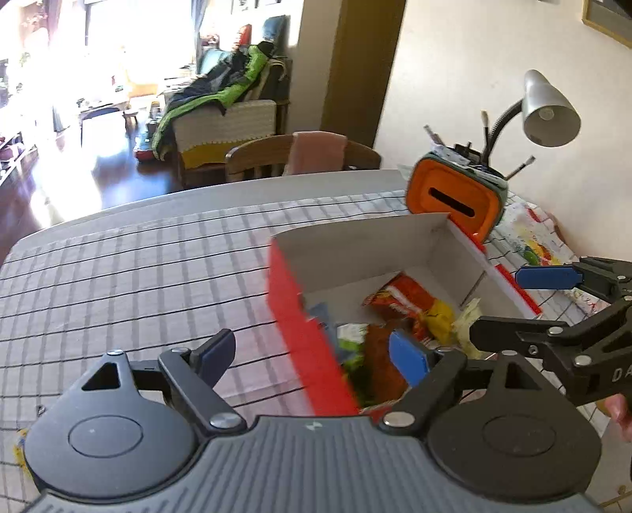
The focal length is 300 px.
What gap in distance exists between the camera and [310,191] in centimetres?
62.2

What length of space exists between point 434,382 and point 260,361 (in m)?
0.282

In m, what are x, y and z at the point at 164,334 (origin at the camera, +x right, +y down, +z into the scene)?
(-0.187, 0.088, 0.332)

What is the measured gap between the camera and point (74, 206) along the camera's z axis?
70.53 inches

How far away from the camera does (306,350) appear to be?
0.276 m

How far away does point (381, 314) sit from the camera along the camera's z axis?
382 mm

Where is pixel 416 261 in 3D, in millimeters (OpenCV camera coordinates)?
(171, -5, 471)

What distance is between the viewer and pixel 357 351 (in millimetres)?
318

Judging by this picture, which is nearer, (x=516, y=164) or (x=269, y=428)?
(x=269, y=428)

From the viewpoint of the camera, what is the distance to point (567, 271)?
162 millimetres

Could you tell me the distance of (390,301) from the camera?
37.0cm

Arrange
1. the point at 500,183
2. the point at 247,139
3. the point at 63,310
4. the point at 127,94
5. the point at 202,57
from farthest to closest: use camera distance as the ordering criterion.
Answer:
the point at 202,57 → the point at 127,94 → the point at 247,139 → the point at 500,183 → the point at 63,310

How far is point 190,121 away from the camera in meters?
1.590

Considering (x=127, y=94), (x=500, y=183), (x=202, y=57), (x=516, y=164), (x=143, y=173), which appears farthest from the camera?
(x=202, y=57)

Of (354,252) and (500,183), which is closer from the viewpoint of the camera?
(354,252)

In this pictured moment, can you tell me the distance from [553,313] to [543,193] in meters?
0.446

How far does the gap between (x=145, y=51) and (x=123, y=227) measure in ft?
14.732

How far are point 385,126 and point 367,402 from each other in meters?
1.231

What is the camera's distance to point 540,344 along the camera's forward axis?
104 millimetres

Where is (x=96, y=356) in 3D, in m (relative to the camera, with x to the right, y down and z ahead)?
(-0.272, 0.116, 0.286)

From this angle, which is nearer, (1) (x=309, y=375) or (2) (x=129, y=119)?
(1) (x=309, y=375)

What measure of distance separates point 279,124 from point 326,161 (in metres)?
1.404

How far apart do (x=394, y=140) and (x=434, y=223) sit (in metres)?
0.914
